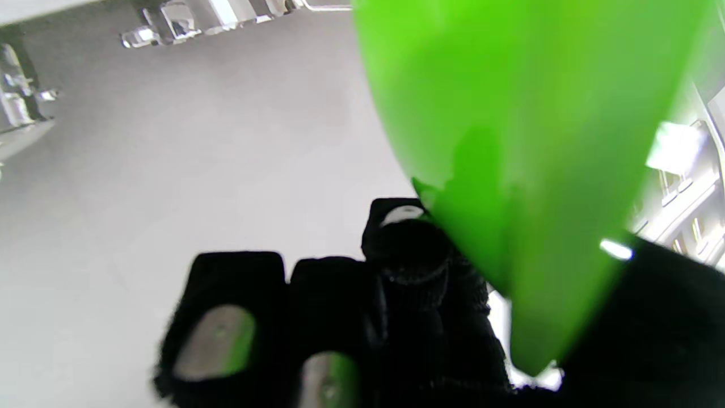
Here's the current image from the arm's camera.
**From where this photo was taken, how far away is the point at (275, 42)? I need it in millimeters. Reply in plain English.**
305 mm or so.

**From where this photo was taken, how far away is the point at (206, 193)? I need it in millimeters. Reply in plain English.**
290 mm or so.

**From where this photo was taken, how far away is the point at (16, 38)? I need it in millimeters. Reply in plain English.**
248 mm or so.

